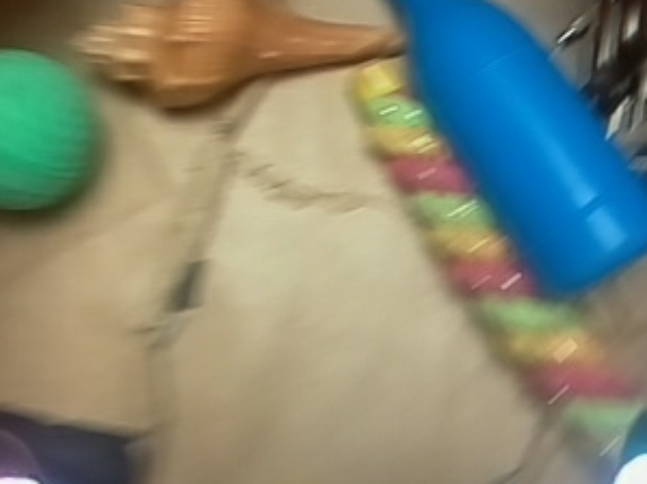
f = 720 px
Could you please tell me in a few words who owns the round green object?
Sorry, the photo can't show that.

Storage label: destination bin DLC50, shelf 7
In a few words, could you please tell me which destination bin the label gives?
Bin DLC50

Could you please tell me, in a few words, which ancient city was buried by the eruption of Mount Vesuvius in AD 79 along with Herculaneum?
The Roman city of Pompeii

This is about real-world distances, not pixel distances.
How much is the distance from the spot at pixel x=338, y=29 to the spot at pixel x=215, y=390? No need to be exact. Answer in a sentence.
A straight line from the spot at pixel x=338, y=29 to the spot at pixel x=215, y=390 would be 11 cm long.

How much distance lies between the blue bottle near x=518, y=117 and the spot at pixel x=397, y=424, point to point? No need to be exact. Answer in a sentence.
The 3D distance between the blue bottle near x=518, y=117 and the spot at pixel x=397, y=424 comes to 9 cm.

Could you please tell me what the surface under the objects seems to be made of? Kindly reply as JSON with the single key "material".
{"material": "cardboard or brown paper"}

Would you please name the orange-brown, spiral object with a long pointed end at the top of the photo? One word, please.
Seashell

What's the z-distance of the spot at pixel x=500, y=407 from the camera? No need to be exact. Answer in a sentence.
The distance from the camera to the spot at pixel x=500, y=407 is 19 cm.

